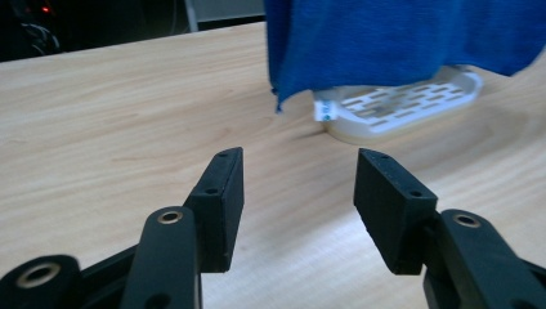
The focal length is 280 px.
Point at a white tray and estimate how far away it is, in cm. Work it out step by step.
Location: (403, 107)
Endpoints: (317, 122), (479, 91)
Size in pixels = √((479 − 317)² + (122 − 91)²) = 165 px
Real size ≈ 16.0 cm
Distance from the camera = focal length × real size / size in pixels = 280 × 16.0 / 165 = 27.2 cm
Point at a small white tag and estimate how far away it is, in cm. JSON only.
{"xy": [325, 110], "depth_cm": 22.6}
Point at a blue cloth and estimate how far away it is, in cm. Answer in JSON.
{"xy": [392, 41], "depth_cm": 20.3}
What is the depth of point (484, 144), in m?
0.244
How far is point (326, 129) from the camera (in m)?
0.255
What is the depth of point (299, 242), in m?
0.177
